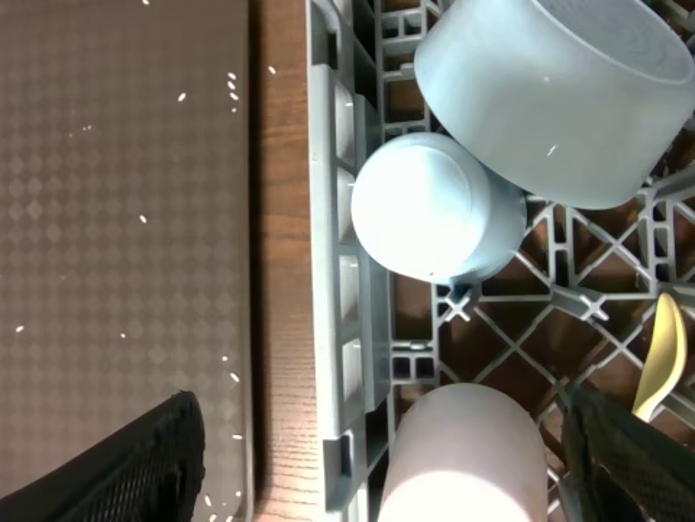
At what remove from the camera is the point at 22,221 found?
370mm

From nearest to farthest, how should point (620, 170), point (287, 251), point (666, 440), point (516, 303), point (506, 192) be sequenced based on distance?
1. point (666, 440)
2. point (620, 170)
3. point (506, 192)
4. point (516, 303)
5. point (287, 251)

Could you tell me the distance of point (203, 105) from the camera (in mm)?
325

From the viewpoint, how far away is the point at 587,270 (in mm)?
244

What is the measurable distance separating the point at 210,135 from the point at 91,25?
0.132 m

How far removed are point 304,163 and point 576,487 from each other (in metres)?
0.254

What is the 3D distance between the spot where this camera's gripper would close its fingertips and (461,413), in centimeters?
11.8

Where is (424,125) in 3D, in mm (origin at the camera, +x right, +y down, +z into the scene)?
(45, -78, 268)

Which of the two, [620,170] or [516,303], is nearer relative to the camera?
[620,170]

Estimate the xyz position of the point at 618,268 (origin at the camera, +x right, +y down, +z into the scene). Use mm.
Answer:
(146, 4, 244)

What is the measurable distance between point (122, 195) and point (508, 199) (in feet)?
0.891

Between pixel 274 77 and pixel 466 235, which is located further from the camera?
pixel 274 77

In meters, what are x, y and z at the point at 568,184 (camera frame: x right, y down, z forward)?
(0.082, -0.028, 0.170)

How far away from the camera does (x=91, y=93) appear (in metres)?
0.352

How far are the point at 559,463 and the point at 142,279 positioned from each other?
11.62 inches

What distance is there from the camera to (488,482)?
0.155 m

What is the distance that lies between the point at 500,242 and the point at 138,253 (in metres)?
0.254

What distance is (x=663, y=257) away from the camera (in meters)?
0.233

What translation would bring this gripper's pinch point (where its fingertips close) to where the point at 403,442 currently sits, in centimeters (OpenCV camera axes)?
(1.9, 4.3, 10.5)

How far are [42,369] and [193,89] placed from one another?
23.7 centimetres

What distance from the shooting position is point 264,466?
1.037 feet

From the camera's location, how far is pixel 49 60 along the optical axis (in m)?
0.363

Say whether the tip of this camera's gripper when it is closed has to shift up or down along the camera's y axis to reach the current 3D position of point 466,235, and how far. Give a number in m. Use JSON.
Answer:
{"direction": "up", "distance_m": 0.044}

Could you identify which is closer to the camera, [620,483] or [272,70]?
[620,483]

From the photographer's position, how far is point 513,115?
16.6cm

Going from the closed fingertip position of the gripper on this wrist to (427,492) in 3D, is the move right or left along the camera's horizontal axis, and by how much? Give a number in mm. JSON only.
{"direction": "right", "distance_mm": 22}

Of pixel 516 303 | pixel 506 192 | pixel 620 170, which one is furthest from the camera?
pixel 516 303
